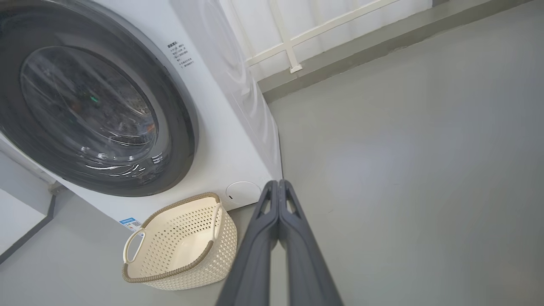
In the actual world, pixel [280, 134] is how far from the basket near [212, 259]?
A: 46.4 inches
B: 21.2 inches
B
Determine the distance from pixel [92, 83] to pixel [146, 244].
A: 16.8 inches
B: 8.4 inches
A
Which is further off, pixel [265, 70] or the basket near [212, 259]?
A: the basket near [212, 259]
B: pixel [265, 70]
B
depth check: pixel [126, 185] vs pixel [92, 83], which is farther
A: pixel [92, 83]
B: pixel [126, 185]
B
What's the camera depth reading for pixel [280, 134]?
A: 17.3 inches
B: 33.8 inches
B
Compute the norm of the vector from pixel [111, 246] to pixel [126, 185].
A: 18.0 inches
B: 12.2 inches
A
